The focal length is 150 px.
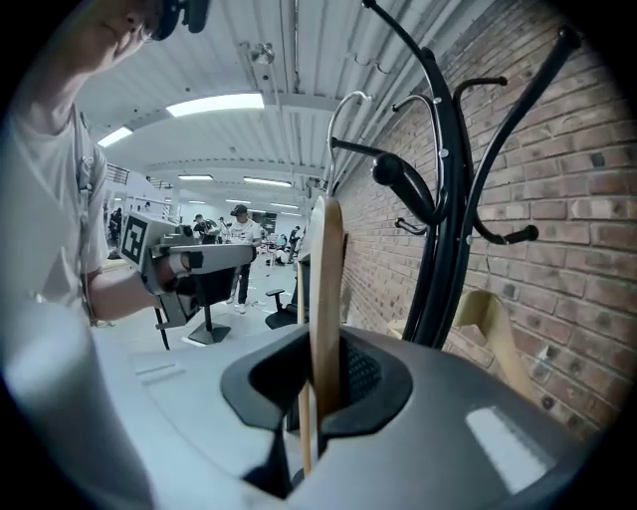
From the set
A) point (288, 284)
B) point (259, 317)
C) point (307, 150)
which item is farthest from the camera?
point (288, 284)

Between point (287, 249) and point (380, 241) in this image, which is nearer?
point (380, 241)

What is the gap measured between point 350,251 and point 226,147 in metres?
3.076

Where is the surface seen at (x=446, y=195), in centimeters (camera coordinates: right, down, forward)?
(13.6, -6.4, 13.3)

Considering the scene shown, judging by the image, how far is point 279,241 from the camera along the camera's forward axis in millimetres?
4006

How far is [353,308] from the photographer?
1532mm

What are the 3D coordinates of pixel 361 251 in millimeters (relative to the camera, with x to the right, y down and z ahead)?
(393, -20, 1512)

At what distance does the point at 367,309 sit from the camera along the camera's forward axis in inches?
47.52

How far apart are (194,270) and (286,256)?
13.185 feet

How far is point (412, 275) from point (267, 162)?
11.410 ft

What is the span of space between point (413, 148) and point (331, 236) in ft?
3.544

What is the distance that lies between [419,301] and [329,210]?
0.158m

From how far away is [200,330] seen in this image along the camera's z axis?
143.7 cm

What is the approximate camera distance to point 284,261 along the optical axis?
4089 millimetres

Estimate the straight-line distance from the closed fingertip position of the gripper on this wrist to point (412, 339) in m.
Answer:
0.144

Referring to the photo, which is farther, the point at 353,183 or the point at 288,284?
the point at 288,284

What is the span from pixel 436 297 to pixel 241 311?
2543mm

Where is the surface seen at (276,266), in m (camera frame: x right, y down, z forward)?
(-1.364, 0.374, 4.185)

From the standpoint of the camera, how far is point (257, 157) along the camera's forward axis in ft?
8.953

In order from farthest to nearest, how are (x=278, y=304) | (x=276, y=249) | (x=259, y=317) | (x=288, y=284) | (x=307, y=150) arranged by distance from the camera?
(x=276, y=249)
(x=288, y=284)
(x=307, y=150)
(x=259, y=317)
(x=278, y=304)

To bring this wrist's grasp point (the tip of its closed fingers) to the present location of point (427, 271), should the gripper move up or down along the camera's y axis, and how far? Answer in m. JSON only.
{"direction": "up", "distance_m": 0.032}

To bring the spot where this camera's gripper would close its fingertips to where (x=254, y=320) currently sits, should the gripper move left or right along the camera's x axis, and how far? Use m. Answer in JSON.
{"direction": "left", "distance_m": 1.002}

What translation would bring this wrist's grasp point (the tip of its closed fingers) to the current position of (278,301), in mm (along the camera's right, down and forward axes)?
(-484, 465, 1434)

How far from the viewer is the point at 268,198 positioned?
376.7 centimetres

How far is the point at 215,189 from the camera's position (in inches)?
139.00

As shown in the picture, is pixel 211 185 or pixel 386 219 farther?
pixel 211 185

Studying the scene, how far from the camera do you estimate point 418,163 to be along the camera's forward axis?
712mm
